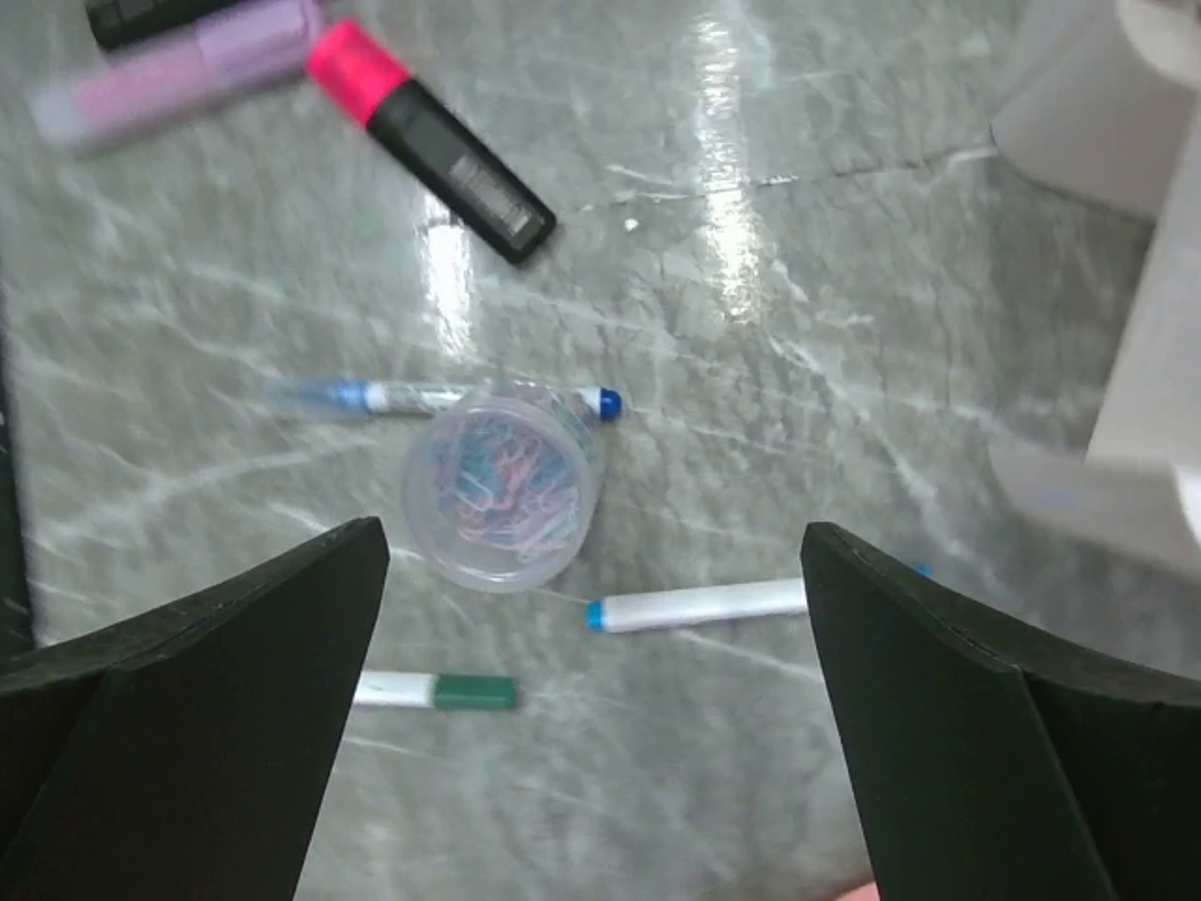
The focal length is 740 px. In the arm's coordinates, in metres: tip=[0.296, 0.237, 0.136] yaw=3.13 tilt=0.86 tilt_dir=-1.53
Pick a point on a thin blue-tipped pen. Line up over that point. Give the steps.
Thin blue-tipped pen: at (376, 397)
Spot straight below the gripper: (624, 492)
Gap right in the image ≈ -0.090 m
Gap up in the image ≈ 0.035 m
Image right, in the arm's axes = (cos(yaw), sin(yaw)) = (cos(3.13), sin(3.13)) = (-1.000, 0.012)
Image up, in the arm's axes = (-sin(yaw), cos(yaw)) = (-0.012, -1.000)
Move = gap right * image right + gap up * image up = -0.090 * (-1.000, 0.012) + 0.035 * (-0.012, -1.000) = (0.090, -0.036) m
Goal = tip + move = (0.296, 0.237) + (0.090, -0.036) = (0.386, 0.201) m
Length of the move = sqrt(0.090^2 + (-0.036)^2) = 0.097 m
Lined up to begin with (within 0.02 m)? 0.097 >= 0.02, so no
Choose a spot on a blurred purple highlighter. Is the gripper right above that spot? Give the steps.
Blurred purple highlighter: at (190, 77)
Spot straight below the gripper: (624, 492)
Gap right in the image ≈ -0.161 m
Gap up in the image ≈ 0.153 m
Image right, in the arm's axes = (cos(yaw), sin(yaw)) = (cos(3.13), sin(3.13)) = (-1.000, 0.012)
Image up, in the arm's axes = (-sin(yaw), cos(yaw)) = (-0.012, -1.000)
Move = gap right * image right + gap up * image up = -0.161 * (-1.000, 0.012) + 0.153 * (-0.012, -1.000) = (0.159, -0.155) m
Goal = tip + move = (0.296, 0.237) + (0.159, -0.155) = (0.455, 0.082) m
Length of the move = sqrt(0.159^2 + (-0.155)^2) = 0.222 m
Lined up (within 0.02 m)? 0.222 >= 0.02, so no
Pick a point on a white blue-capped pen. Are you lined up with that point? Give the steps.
White blue-capped pen: at (695, 607)
Spot straight below the gripper: (624, 492)
Gap right in the image ≈ 0.025 m
Gap up in the image ≈ -0.041 m
Image right, in the arm's axes = (cos(yaw), sin(yaw)) = (cos(3.13), sin(3.13)) = (-1.000, 0.012)
Image up, in the arm's axes = (-sin(yaw), cos(yaw)) = (-0.012, -1.000)
Move = gap right * image right + gap up * image up = 0.025 * (-1.000, 0.012) + (-0.041) * (-0.012, -1.000) = (-0.025, 0.041) m
Goal = tip + move = (0.296, 0.237) + (-0.025, 0.041) = (0.271, 0.278) m
Length of the move = sqrt((-0.025)^2 + 0.041^2) = 0.048 m
Lined up (within 0.02 m)? 0.048 >= 0.02, so no
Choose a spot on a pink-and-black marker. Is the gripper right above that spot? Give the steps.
Pink-and-black marker: at (432, 132)
Spot straight below the gripper: (624, 492)
Gap right in the image ≈ -0.067 m
Gap up in the image ≈ 0.128 m
Image right, in the arm's axes = (cos(yaw), sin(yaw)) = (cos(3.13), sin(3.13)) = (-1.000, 0.012)
Image up, in the arm's axes = (-sin(yaw), cos(yaw)) = (-0.012, -1.000)
Move = gap right * image right + gap up * image up = -0.067 * (-1.000, 0.012) + 0.128 * (-0.012, -1.000) = (0.065, -0.129) m
Goal = tip + move = (0.296, 0.237) + (0.065, -0.129) = (0.361, 0.108) m
Length of the move = sqrt(0.065^2 + (-0.129)^2) = 0.144 m
Lined up (within 0.02 m)? 0.144 >= 0.02, so no
